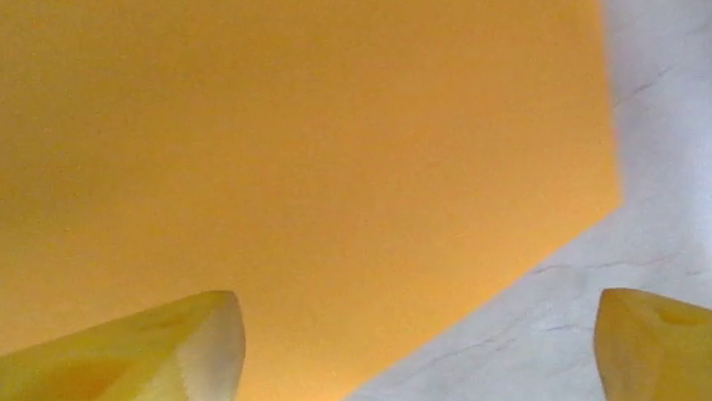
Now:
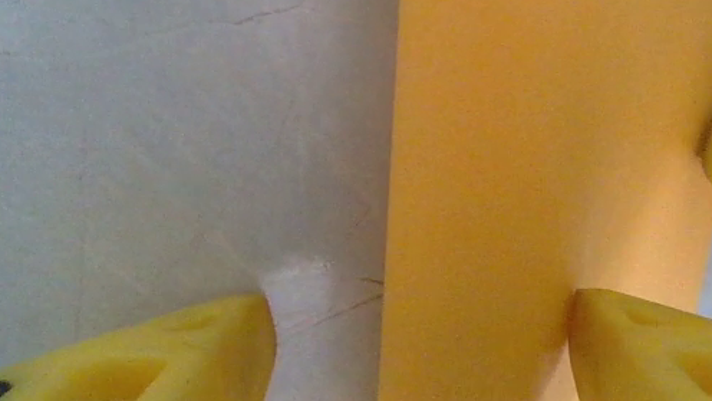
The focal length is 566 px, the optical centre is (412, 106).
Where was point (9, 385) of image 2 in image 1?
on the gripper
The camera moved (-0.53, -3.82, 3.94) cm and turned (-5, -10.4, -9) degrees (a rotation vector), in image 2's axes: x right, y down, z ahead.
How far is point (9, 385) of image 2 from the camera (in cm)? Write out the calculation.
In image 1: it moves with the camera, so can't triangulate
Estimated depth ≈ 6.3 cm
